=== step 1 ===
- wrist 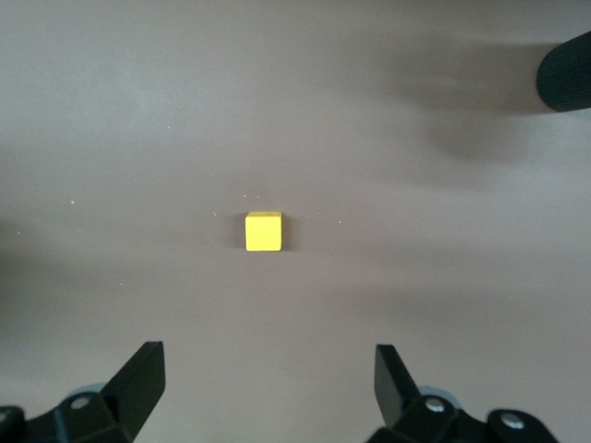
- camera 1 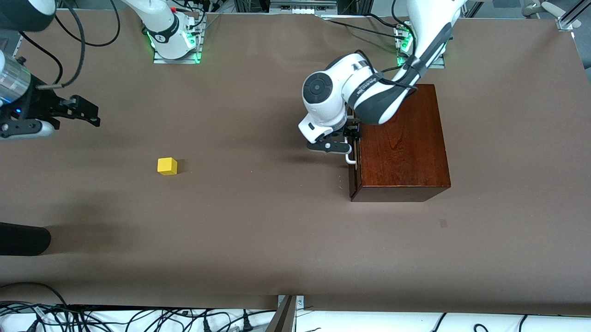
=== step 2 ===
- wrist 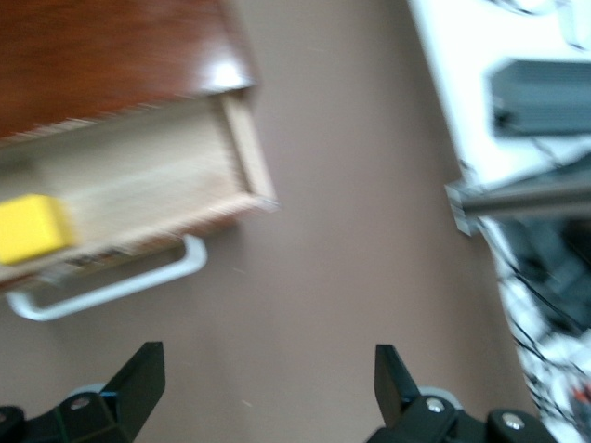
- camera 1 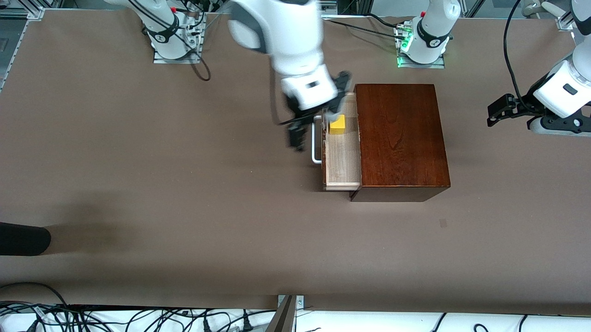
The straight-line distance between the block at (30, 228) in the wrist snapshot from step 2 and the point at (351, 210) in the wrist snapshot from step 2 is 15.8 inches.
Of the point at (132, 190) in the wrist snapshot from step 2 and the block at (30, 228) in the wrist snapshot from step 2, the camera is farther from the point at (132, 190) in the wrist snapshot from step 2.
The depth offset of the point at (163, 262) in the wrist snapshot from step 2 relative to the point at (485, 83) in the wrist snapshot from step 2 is -4.3 inches.
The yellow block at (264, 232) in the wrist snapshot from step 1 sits 20.0 inches from the camera.
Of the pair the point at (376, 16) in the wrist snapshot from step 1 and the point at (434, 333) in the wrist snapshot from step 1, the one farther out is the point at (434, 333) in the wrist snapshot from step 1.
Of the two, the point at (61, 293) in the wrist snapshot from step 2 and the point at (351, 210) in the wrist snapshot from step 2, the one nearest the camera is the point at (61, 293) in the wrist snapshot from step 2.
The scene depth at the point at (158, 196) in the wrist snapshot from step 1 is 21.6 inches.
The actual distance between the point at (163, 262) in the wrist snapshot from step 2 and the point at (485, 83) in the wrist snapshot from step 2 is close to 23.1 inches.
